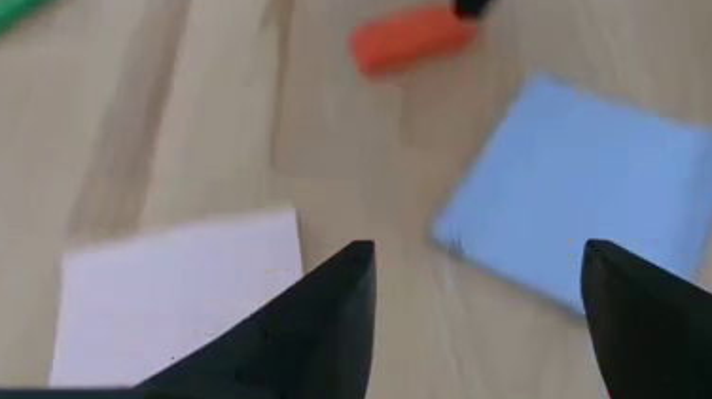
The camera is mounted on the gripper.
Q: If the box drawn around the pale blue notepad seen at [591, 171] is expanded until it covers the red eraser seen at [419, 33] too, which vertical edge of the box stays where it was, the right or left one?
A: right
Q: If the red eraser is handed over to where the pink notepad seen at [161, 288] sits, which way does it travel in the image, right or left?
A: left
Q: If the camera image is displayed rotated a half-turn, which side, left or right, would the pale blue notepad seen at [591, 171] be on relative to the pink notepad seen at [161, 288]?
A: left
